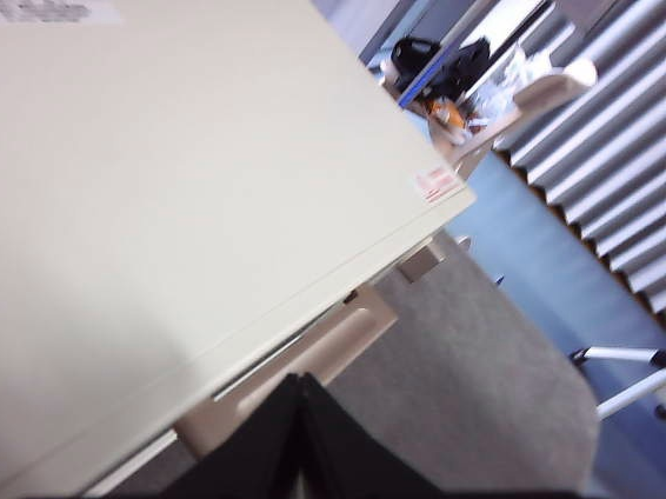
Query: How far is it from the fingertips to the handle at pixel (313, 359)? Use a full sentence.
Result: Right now, the handle at pixel (313, 359) is 111 millimeters from the gripper tips.
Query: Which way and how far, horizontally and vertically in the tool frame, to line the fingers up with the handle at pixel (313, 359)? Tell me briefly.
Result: It's 6 millimeters right and 42 millimeters down.
